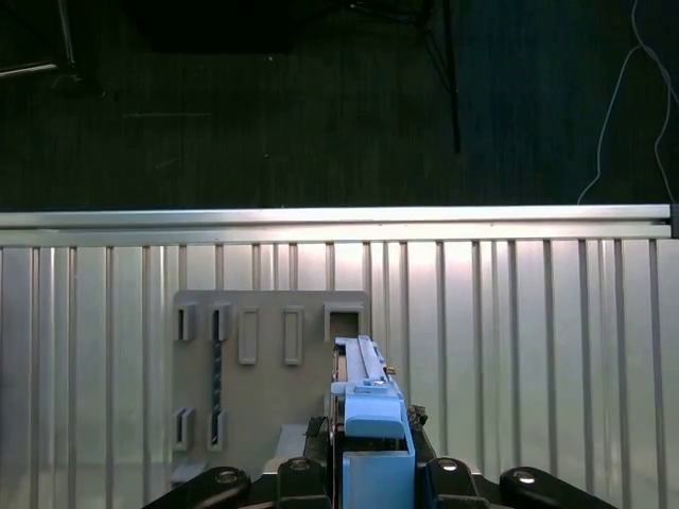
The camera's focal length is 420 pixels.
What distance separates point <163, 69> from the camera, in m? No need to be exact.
1.3

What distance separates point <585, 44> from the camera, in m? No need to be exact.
1.3

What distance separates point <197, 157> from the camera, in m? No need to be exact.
1.3

